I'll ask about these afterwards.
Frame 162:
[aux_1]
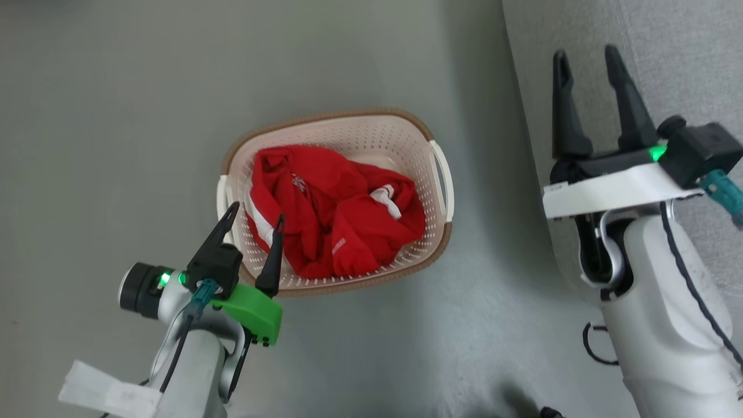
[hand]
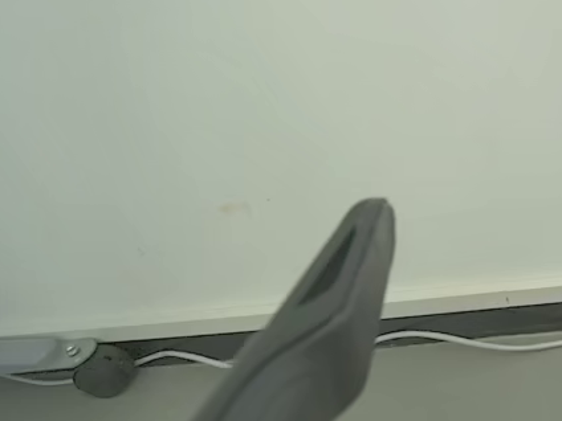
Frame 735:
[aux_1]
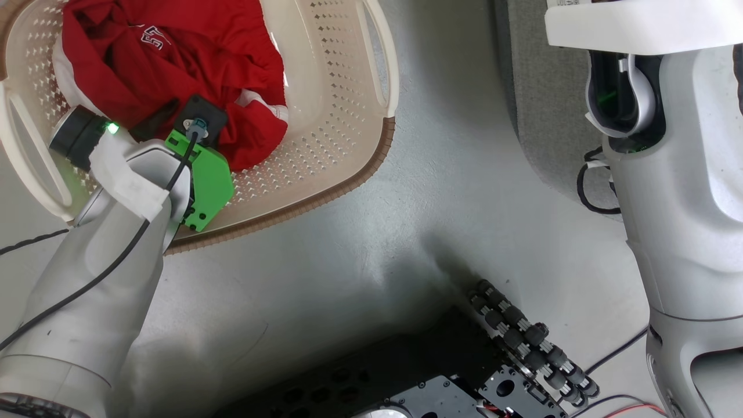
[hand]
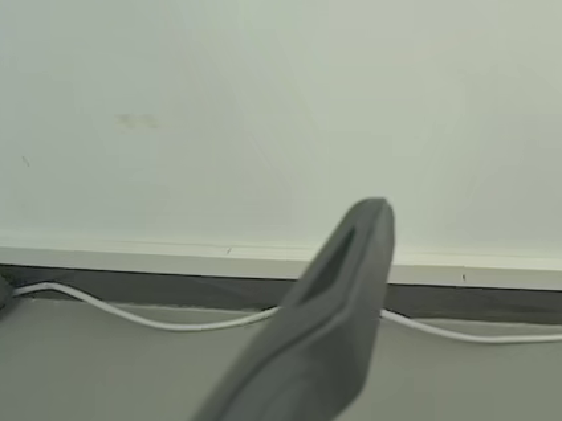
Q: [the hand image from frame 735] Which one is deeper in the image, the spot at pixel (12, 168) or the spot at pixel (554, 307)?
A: Probably the spot at pixel (12, 168).
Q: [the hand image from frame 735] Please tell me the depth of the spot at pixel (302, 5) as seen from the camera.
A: Close to 420 mm.
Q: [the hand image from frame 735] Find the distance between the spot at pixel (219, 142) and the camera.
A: About 522 mm from the camera.
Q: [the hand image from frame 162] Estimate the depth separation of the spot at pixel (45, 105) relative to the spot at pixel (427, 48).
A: That's about 151 mm.
